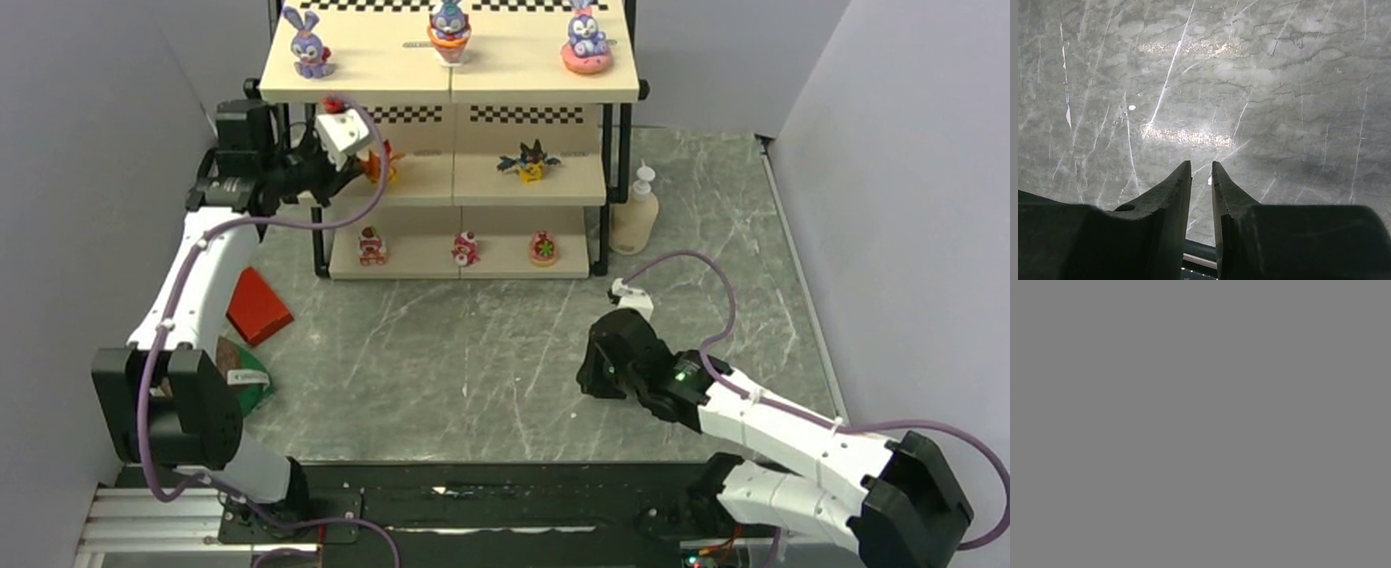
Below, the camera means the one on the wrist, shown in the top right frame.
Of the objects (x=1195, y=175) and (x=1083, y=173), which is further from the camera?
(x=1083, y=173)

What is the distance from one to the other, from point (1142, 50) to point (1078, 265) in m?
0.21

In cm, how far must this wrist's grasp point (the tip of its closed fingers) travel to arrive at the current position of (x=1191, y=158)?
7.1

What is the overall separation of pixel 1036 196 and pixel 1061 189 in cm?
5.4

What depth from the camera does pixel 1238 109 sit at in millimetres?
194

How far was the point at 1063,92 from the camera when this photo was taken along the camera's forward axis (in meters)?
0.25

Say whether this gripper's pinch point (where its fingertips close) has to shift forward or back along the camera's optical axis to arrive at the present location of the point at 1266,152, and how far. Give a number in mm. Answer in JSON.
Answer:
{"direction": "forward", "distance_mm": 46}

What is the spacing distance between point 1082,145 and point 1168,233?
233mm

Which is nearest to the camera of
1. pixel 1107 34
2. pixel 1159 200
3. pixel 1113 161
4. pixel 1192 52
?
pixel 1159 200

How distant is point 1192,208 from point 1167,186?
5.56 inches

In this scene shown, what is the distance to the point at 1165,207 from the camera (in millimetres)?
75

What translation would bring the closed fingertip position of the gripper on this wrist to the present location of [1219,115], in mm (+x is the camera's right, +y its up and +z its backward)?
(15, 38, -51)

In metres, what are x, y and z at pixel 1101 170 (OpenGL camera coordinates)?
(-0.123, -0.036, -0.260)

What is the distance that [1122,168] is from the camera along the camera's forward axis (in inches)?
9.80

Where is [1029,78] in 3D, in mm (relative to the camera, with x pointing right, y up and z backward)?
(-208, 71, -264)

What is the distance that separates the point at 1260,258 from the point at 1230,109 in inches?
6.78

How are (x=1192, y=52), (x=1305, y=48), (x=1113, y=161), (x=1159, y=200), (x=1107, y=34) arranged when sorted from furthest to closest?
(x=1113, y=161), (x=1107, y=34), (x=1192, y=52), (x=1305, y=48), (x=1159, y=200)

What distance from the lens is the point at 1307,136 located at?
0.18 meters

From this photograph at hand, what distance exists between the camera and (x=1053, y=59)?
0.25 metres

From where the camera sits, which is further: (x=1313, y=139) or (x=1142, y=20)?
(x=1142, y=20)

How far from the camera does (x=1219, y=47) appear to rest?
0.19m

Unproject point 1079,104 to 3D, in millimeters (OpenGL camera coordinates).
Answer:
(-141, 37, -249)

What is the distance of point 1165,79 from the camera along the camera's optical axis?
209 mm

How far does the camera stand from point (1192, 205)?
23.1 centimetres

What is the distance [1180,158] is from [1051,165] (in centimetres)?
18.0

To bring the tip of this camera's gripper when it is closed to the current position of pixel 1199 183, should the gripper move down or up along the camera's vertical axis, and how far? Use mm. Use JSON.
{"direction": "down", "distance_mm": 25}
